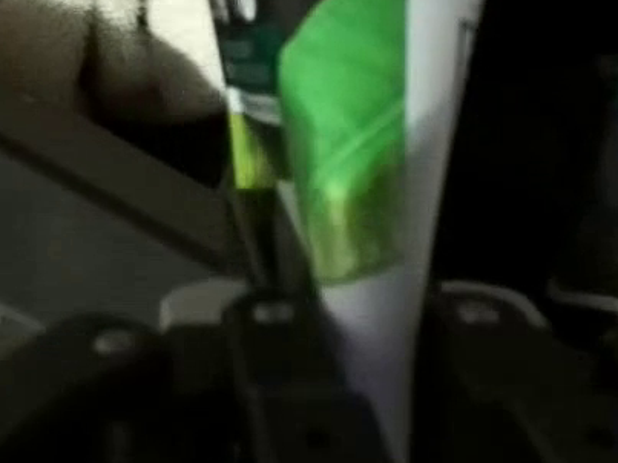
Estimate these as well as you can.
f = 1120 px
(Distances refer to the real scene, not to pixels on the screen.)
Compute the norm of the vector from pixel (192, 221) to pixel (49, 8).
Roughly 8.0 cm
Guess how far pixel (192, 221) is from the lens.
Roughly 30.7 cm
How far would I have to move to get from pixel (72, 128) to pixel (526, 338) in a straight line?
Roughly 19.3 cm
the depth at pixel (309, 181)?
Roughly 13.1 cm
